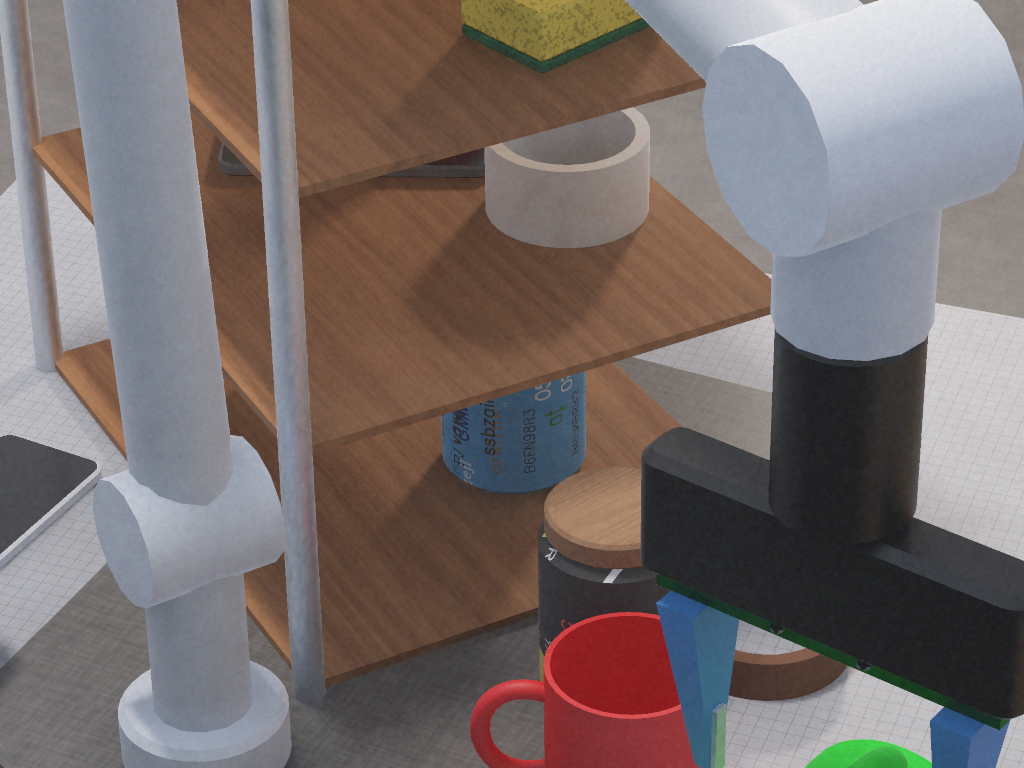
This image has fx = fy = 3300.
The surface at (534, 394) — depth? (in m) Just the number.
1.83
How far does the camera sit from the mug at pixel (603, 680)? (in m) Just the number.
1.67
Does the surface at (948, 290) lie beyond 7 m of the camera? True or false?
false
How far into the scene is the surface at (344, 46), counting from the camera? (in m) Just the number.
1.70
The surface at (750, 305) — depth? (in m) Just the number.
1.76
